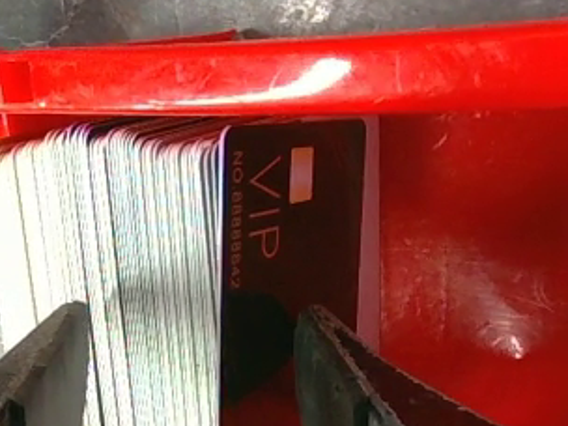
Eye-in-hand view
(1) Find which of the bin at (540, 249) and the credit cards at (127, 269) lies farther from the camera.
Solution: bin
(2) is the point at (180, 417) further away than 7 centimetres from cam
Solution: Yep
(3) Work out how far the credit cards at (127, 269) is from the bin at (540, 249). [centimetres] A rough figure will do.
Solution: 9
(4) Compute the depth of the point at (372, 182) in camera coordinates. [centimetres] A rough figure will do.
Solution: 17
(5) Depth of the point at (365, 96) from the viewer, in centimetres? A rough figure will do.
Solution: 10
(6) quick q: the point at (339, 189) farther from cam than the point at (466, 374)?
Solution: Nope
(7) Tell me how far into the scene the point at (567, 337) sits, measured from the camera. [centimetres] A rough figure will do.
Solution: 17
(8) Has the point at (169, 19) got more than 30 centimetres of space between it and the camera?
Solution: Nope
